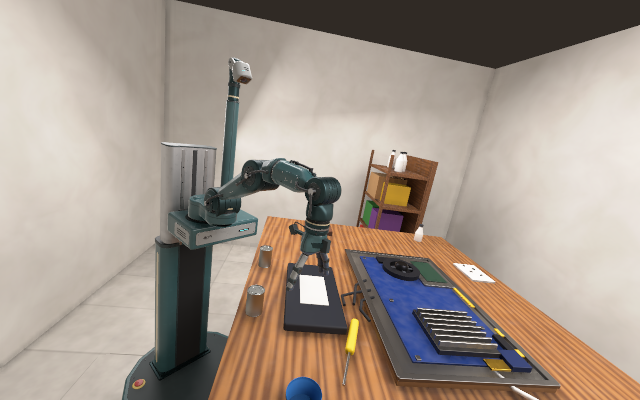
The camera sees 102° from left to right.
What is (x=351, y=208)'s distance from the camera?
3.131m

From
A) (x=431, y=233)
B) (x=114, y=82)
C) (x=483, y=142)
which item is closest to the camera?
(x=114, y=82)

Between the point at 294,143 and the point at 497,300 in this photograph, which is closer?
the point at 497,300

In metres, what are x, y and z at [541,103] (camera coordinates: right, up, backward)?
(1.911, 0.833, -2.266)

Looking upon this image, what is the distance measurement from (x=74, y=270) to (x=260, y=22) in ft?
8.437

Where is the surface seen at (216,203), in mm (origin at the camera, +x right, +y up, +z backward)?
(-332, -11, -841)

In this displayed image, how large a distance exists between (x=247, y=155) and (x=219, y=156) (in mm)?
298

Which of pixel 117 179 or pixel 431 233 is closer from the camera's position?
pixel 117 179

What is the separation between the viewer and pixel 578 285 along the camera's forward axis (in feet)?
5.939

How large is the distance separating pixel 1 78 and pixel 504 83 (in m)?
3.733

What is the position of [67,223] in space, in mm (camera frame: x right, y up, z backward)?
(-1599, -149, -1663)

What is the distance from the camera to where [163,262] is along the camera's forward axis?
1.069m

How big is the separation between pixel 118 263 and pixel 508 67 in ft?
13.579

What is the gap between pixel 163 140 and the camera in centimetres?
274.5

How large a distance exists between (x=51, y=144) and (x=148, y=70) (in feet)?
3.857

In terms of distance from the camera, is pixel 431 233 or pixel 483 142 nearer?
pixel 483 142

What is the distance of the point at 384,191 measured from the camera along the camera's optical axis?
225.7cm

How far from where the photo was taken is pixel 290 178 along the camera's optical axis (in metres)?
0.631

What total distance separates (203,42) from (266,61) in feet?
2.021

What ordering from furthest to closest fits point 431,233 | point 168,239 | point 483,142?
point 431,233 > point 483,142 > point 168,239

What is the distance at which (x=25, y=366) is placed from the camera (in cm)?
138.9

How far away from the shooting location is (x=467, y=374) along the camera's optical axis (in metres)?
0.801

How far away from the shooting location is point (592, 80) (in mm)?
1892
